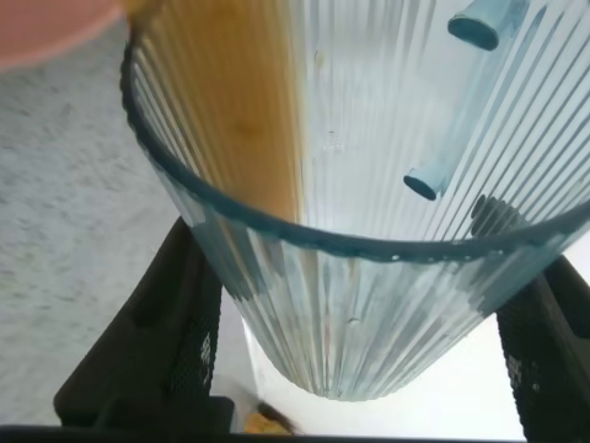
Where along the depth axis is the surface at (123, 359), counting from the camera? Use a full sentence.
The range from the camera to the surface at (123, 359) is 2.9 inches.
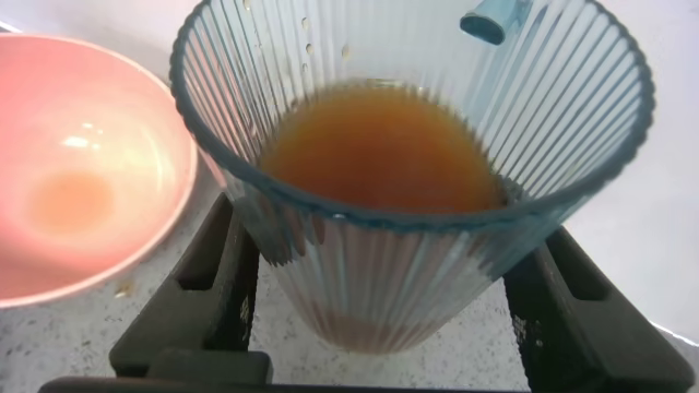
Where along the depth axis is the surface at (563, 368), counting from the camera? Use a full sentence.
The range from the camera to the surface at (563, 368) is 3.0 inches.
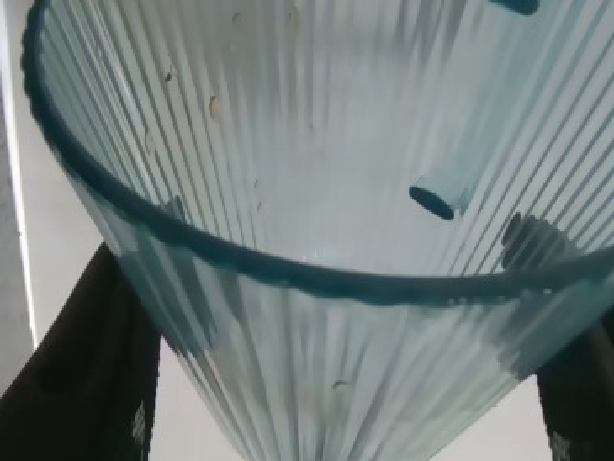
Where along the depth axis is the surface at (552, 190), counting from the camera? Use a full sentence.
The range from the camera to the surface at (552, 190) is 4.5 inches.
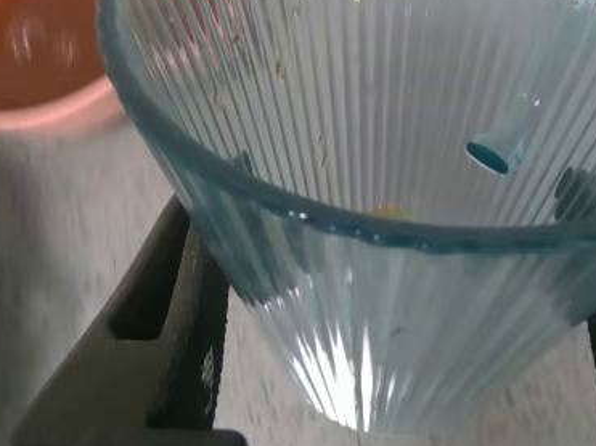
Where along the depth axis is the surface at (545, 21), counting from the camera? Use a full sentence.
The range from the camera to the surface at (545, 21) is 4.4 inches.
